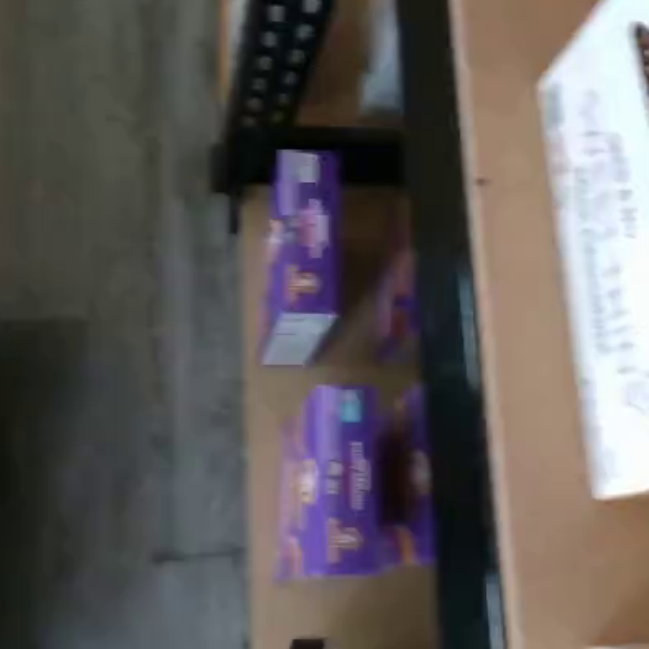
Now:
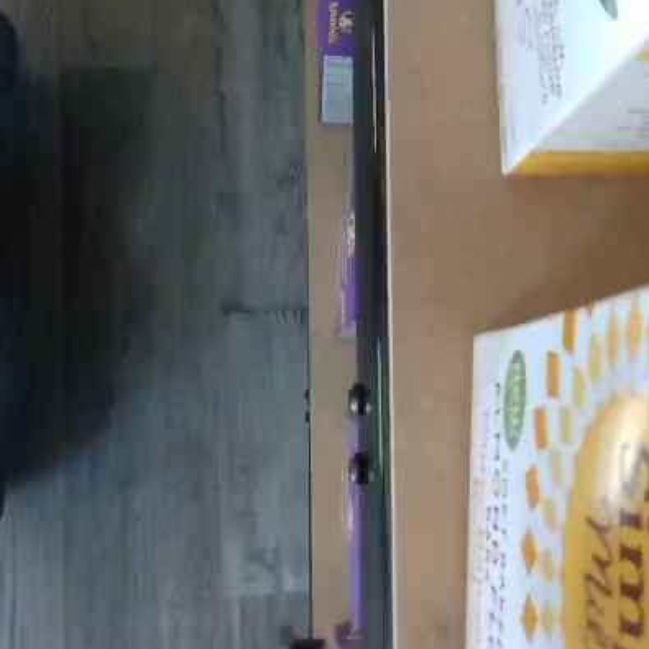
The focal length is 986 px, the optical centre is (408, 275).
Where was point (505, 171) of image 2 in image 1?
[596, 497]
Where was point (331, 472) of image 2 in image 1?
out of view
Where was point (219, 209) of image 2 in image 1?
[153, 454]
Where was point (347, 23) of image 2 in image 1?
[305, 283]
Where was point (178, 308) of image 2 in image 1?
[110, 560]
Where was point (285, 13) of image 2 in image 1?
[216, 261]
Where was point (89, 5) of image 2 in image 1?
[24, 259]
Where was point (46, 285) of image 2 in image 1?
out of view
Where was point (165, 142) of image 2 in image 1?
[98, 389]
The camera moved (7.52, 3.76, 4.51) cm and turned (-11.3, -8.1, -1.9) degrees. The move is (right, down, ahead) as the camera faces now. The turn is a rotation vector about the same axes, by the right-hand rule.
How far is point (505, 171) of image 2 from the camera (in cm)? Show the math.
In image 1: (596, 497)
Lens distortion: small
Corrected for the turn = (596, 497) rotated by (11.3, 8.1, 1.9) degrees = (735, 312)
Disparity in x = 735 − 505 = 230 px
Pixels from centre = 735 − 408 = 327 px
Depth = (focal length × move right − pixels from centre × move ahead) / disparity = (986 × 7.52 − 327 × 4.51) / 230 = (7414.72 − 1474.77) / 230 = 5939.95 / 230 = 25.8 cm
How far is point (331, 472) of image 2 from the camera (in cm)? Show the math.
In image 1: out of view, so can't triangulate
Depth by eye ≈ 90.1 cm
